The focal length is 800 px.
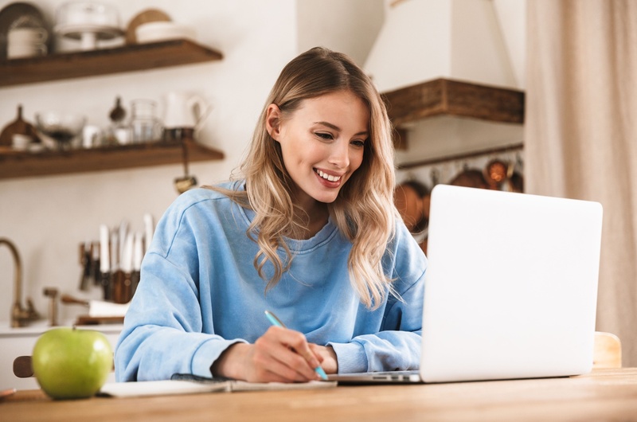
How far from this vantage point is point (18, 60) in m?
3.60

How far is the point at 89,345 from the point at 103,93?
113 inches

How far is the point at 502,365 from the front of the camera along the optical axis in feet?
4.03

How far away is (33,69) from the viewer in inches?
143

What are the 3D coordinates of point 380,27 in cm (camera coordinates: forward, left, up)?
(383, -30, 88)

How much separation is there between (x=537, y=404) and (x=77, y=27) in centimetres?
312

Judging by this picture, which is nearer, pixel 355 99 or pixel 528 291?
pixel 528 291

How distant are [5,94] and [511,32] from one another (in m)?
2.40

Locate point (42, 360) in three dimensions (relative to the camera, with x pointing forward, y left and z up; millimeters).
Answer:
(1017, 352, -190)

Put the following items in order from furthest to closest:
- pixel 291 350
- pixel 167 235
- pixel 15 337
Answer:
pixel 15 337, pixel 167 235, pixel 291 350

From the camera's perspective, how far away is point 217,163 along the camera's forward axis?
3.53 metres

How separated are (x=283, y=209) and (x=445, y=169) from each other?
191cm

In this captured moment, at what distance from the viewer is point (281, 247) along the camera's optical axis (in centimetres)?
162

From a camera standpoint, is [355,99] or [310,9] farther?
[310,9]

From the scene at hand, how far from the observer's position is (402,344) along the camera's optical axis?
151 centimetres

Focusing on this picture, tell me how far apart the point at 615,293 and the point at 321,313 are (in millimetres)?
1415

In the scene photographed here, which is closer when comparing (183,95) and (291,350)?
(291,350)

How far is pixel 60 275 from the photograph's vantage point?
3.74 m

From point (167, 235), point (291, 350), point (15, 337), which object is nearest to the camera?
point (291, 350)

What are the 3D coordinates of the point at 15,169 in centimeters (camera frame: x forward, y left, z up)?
(369, 140, 19)

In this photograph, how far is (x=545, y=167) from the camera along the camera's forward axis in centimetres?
288

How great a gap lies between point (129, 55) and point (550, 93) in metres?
1.76

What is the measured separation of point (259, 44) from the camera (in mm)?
3449
